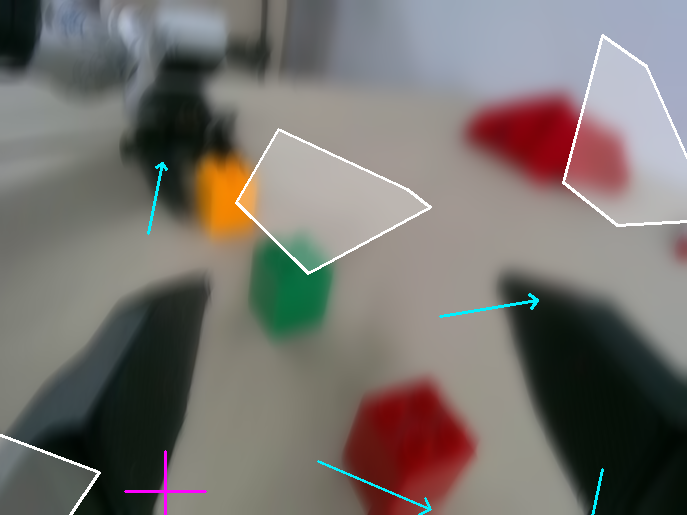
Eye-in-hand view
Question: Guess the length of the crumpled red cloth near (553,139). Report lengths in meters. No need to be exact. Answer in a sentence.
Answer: The overall length of the crumpled red cloth near (553,139) works out to 0.19 m.

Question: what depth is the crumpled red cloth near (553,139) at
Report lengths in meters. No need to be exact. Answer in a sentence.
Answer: As far as I can tell, the crumpled red cloth near (553,139) is 0.51 m from the camera.

